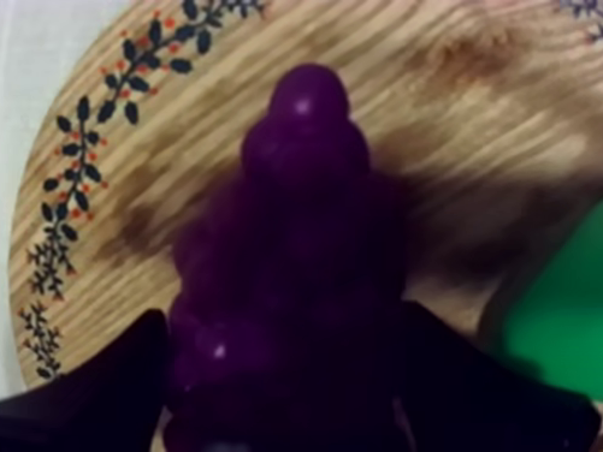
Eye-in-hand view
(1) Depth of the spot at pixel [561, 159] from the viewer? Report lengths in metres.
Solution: 0.128 metres from the camera.
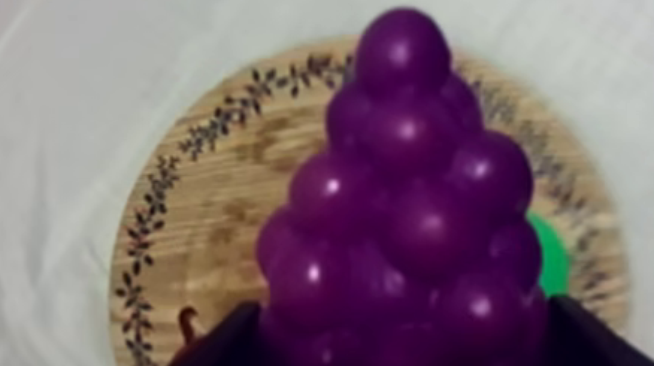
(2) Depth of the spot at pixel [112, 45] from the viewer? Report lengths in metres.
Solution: 0.434 metres from the camera.
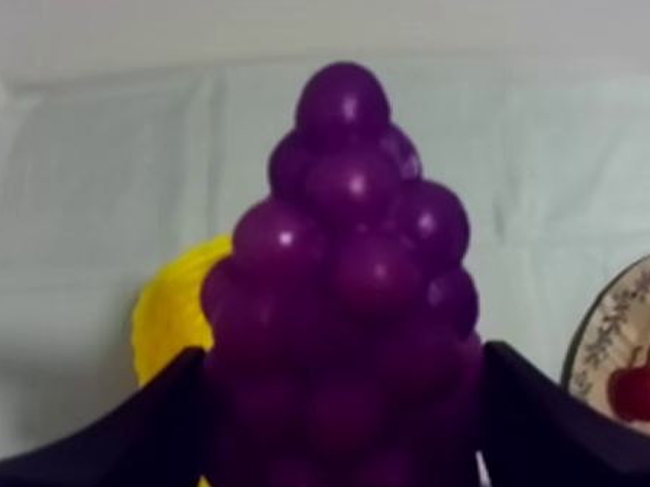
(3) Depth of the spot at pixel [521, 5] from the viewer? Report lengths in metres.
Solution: 0.512 metres from the camera.
